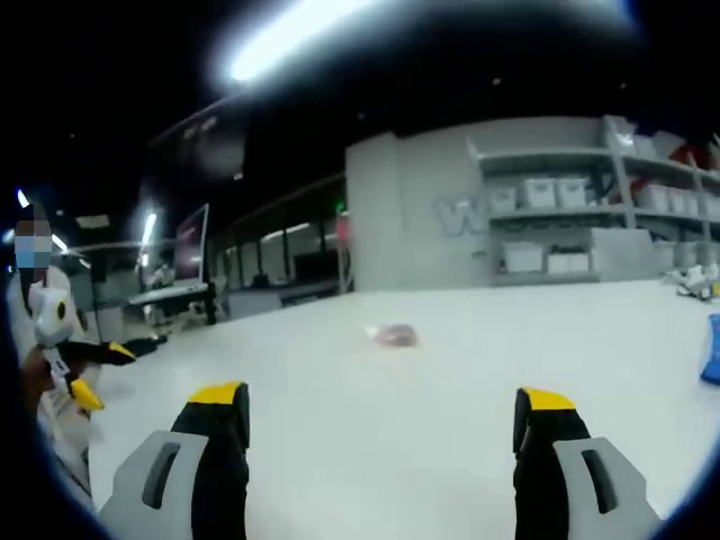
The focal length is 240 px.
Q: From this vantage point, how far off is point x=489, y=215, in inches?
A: 75.9 in.
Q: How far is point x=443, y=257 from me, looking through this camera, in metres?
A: 2.730 m.
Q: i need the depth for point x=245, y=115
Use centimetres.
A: 53.0 cm.
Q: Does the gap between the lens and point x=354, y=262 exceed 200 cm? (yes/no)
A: Yes.
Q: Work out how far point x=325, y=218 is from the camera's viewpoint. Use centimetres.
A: 371.9 cm.
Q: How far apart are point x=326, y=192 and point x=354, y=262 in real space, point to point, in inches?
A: 57.6 in.
